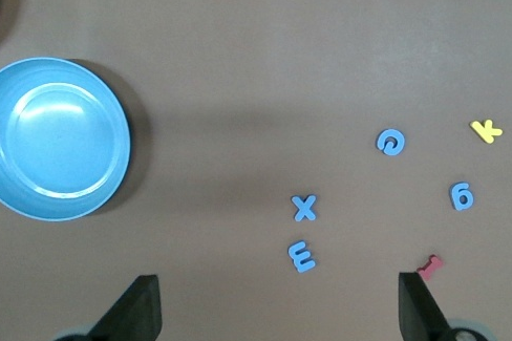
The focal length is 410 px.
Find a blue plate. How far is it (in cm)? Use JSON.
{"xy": [48, 130], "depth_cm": 50.2}
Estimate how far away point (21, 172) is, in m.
0.507
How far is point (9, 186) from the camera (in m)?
0.501
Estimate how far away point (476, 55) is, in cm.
48.3
